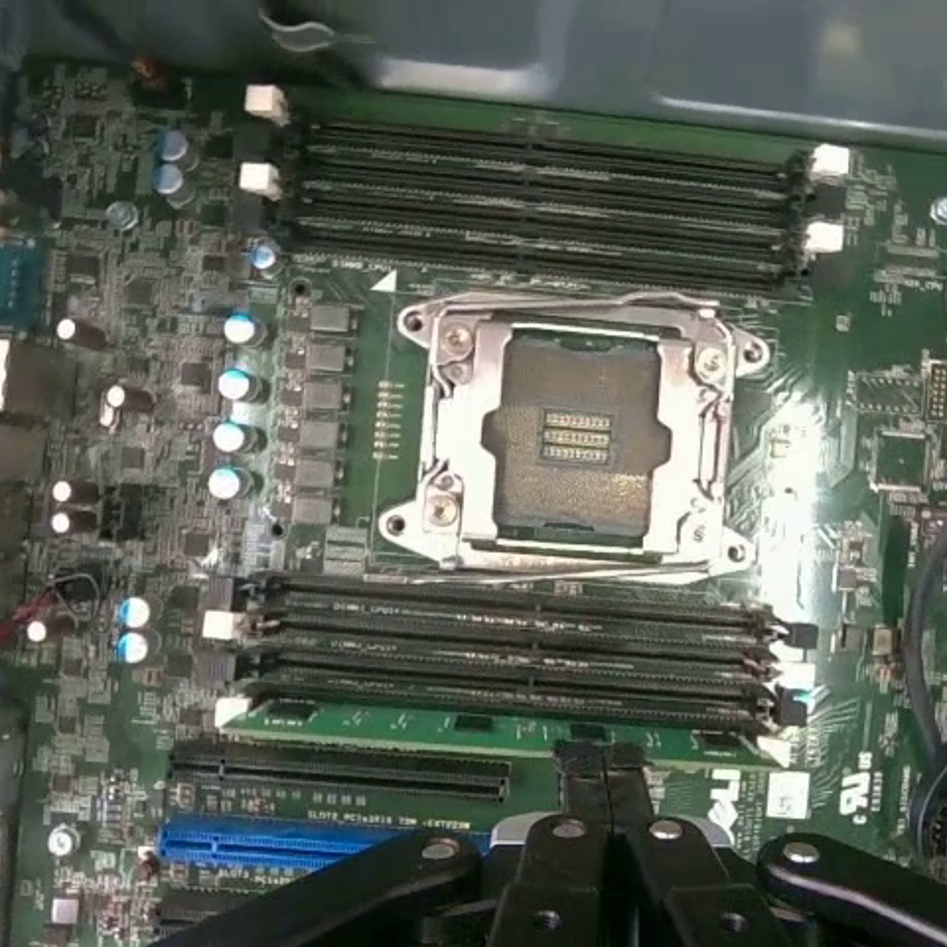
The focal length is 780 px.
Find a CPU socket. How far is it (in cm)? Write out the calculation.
Position in the image: (575, 442)
Endpoints: (570, 574), (577, 300)
Size in pixels = √((577 − 570)² + (574 − 300)²) = 274 px
True size ≈ 7.6 cm
Depth = focal length × true size / size in pixels = 780 × 7.6 / 274 = 21.6 cm
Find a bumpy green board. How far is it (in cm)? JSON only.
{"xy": [886, 419], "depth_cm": 22.1}
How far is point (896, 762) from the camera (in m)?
0.219
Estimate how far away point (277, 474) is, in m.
0.213
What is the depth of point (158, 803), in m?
0.212
